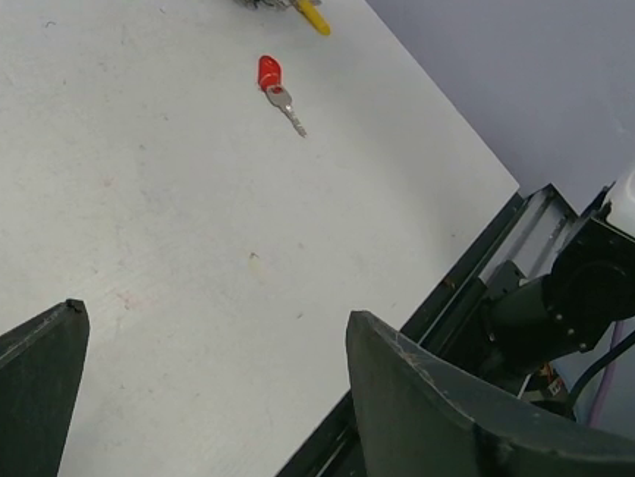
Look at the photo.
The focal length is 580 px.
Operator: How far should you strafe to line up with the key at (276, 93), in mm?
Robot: To line the gripper up with the key at (276, 93), it needs to move 36 millimetres to the right.
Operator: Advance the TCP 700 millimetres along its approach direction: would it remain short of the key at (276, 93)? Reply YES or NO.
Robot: NO
